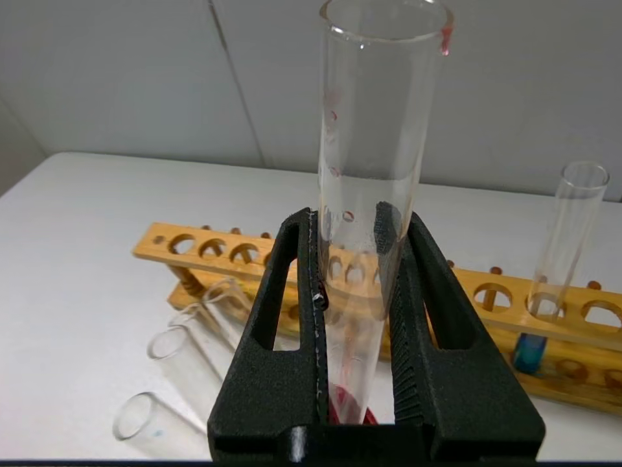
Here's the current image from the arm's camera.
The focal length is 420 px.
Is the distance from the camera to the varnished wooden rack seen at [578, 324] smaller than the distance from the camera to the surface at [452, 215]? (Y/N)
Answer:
Y
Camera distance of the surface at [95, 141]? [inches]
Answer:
Roughly 25.0 inches
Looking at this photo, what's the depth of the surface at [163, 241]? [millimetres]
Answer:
Roughly 348 millimetres
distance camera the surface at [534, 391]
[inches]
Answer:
Roughly 11.4 inches
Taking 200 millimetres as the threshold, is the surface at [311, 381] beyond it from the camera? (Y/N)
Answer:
N
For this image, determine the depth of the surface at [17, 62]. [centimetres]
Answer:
Roughly 56.4 centimetres
